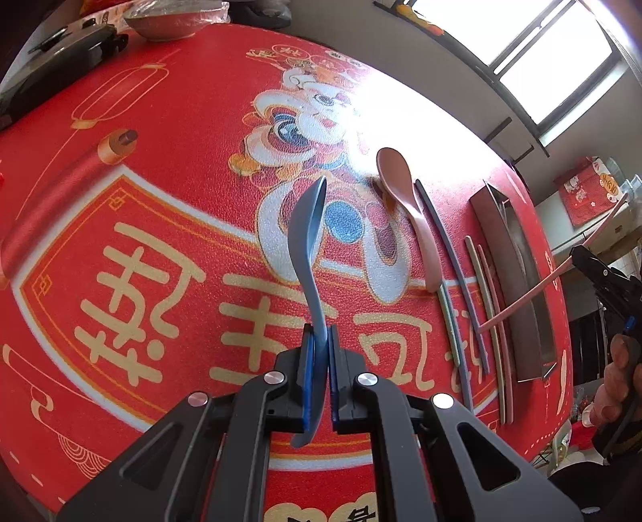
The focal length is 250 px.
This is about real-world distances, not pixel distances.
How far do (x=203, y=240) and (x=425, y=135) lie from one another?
0.39 m

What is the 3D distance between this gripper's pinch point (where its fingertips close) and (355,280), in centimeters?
5.4

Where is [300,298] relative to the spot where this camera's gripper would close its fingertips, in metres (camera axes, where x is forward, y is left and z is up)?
(0.020, 0.011, 0.015)

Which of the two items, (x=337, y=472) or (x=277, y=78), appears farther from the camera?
(x=277, y=78)

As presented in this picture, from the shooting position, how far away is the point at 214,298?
13.0 cm

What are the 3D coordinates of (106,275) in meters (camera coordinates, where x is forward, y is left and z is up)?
(0.106, 0.125, -0.005)

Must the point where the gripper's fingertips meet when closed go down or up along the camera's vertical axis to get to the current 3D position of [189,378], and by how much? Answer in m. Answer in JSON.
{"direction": "down", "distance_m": 0.024}

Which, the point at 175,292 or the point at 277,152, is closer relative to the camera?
the point at 175,292

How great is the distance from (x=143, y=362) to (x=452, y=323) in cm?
22.8

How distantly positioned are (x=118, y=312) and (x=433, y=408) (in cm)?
15.4

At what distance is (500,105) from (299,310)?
5.444ft

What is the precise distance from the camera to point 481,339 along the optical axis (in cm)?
19.8

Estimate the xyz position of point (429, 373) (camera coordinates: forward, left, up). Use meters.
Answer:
(0.166, -0.086, -0.082)

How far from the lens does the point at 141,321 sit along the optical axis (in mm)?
107

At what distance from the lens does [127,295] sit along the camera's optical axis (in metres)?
0.11

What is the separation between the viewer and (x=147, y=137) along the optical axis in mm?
149

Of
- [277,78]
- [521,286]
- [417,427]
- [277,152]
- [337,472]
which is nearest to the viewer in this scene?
[417,427]

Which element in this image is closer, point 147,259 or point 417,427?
point 417,427

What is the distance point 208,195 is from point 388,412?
161 millimetres

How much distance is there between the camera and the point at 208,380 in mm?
111

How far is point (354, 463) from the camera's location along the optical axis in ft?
0.39

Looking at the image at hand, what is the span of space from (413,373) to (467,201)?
27.0cm

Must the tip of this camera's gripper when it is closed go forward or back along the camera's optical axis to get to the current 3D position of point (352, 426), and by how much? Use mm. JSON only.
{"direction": "back", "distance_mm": 65}

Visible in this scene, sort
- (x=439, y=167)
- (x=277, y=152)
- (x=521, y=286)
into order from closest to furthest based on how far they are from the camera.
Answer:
1. (x=277, y=152)
2. (x=521, y=286)
3. (x=439, y=167)

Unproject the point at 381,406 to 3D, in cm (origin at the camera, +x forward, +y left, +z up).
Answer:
(6.5, -1.9, -4.2)

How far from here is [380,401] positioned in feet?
0.22

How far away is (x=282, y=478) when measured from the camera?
10.1 cm
